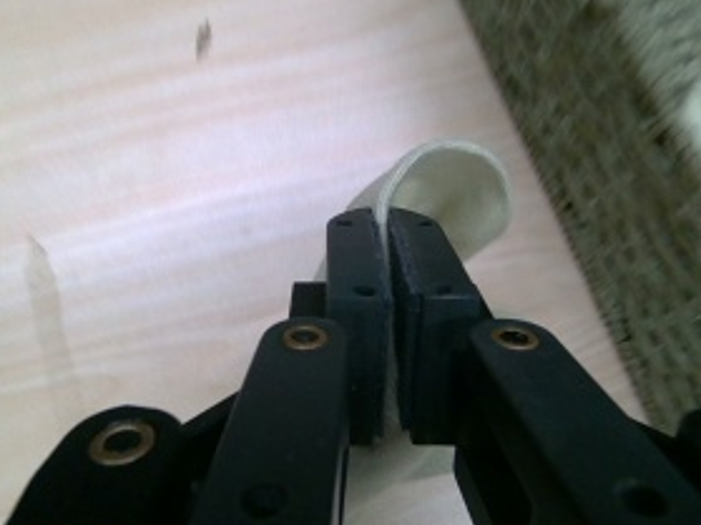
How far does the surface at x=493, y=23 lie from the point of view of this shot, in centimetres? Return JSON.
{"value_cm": 21.3}
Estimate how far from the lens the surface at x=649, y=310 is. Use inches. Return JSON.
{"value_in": 7.0}
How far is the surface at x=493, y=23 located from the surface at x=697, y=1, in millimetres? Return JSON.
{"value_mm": 95}
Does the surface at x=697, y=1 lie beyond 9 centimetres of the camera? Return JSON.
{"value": true}
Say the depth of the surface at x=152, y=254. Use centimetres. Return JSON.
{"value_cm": 19.9}
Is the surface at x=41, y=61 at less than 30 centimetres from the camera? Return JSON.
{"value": true}
